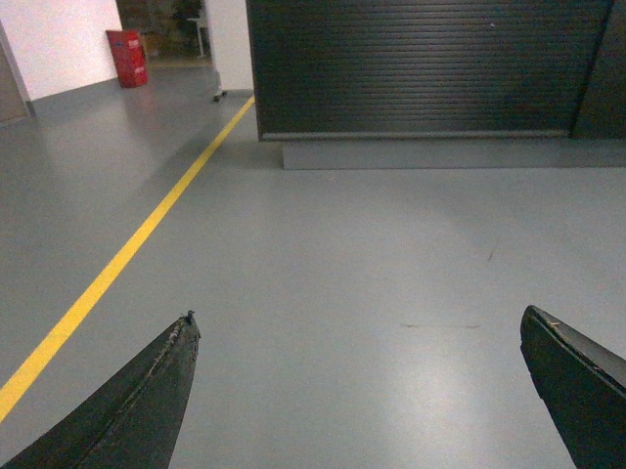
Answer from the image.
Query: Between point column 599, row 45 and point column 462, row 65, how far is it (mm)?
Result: Somewhere around 506 mm.
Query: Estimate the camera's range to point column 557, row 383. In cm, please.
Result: Estimated at 8.5 cm.
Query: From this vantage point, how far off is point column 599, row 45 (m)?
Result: I'd say 1.498 m.
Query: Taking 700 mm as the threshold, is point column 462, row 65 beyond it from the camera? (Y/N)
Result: Y
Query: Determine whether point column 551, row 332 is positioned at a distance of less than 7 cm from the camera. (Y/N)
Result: N
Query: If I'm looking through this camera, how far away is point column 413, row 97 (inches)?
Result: Estimated at 64.4 in.
